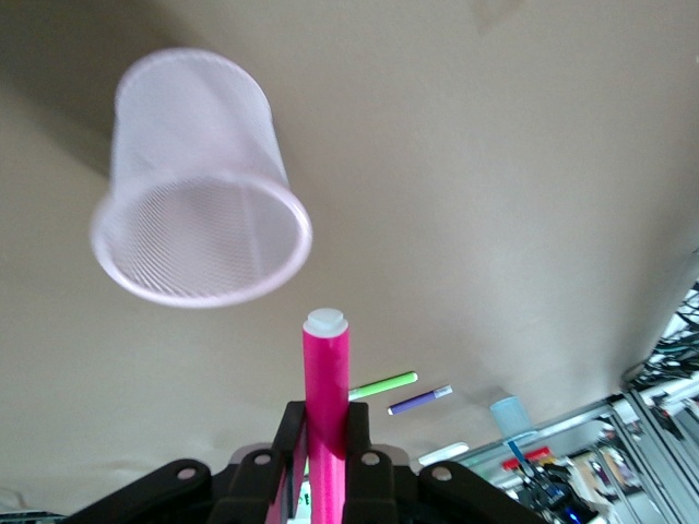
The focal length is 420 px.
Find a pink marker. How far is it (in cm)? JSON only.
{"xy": [326, 328], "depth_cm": 13.4}
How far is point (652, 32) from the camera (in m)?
0.28
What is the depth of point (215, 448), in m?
0.74
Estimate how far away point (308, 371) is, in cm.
14.1
